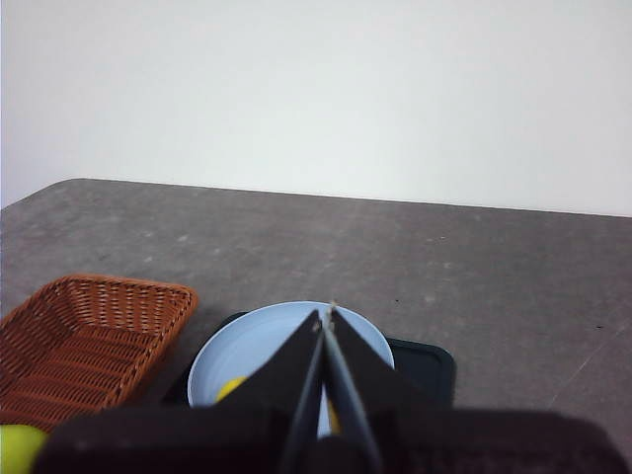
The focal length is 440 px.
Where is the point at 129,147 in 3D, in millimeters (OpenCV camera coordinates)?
(-397, -180, 916)

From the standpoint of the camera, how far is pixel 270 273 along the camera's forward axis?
0.633m

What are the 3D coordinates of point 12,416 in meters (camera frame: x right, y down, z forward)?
(-0.296, 0.172, 0.422)

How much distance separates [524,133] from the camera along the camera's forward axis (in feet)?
2.294

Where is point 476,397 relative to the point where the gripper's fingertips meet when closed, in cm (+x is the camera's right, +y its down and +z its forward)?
(14.5, 12.6, 30.7)

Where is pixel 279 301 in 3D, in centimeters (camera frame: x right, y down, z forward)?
(-5.7, 8.6, 57.5)

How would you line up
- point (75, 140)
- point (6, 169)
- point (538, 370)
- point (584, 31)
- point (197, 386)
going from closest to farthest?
point (197, 386), point (538, 370), point (584, 31), point (75, 140), point (6, 169)

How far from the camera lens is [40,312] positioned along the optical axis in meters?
0.497

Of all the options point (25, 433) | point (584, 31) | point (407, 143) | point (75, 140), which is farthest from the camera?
point (75, 140)

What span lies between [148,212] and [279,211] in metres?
0.245

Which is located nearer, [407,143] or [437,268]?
[437,268]

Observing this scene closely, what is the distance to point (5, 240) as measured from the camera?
2.488 feet

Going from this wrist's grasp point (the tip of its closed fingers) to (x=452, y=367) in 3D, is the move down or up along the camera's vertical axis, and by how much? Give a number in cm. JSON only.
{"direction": "down", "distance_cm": 10.5}

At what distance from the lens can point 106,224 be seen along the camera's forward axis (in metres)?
0.791

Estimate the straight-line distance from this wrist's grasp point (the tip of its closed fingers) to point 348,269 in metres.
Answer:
0.509

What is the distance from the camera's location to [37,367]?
47.7 cm

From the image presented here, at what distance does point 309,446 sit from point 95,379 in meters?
0.449

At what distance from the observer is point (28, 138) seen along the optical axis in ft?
3.183

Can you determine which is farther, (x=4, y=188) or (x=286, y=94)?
(x=4, y=188)

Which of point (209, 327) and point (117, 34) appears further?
point (117, 34)

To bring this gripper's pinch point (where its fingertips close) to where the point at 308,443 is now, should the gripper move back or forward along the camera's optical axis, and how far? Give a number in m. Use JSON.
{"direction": "back", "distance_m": 0.031}

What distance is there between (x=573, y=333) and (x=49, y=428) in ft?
1.770

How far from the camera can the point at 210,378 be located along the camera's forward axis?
0.444m

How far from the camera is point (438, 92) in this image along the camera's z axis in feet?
2.310

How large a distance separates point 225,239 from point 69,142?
0.486m

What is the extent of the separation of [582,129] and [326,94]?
1.317 feet

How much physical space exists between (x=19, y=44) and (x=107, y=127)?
0.221m
